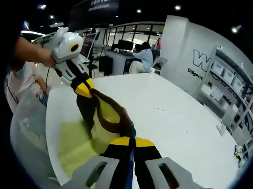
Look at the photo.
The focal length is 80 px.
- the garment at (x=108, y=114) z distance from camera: 6 inches
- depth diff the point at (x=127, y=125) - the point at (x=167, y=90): -24 inches
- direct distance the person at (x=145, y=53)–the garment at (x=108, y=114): 82 inches
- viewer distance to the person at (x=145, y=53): 73 inches
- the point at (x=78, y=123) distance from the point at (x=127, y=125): 11 inches
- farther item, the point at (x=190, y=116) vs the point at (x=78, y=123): the point at (x=190, y=116)
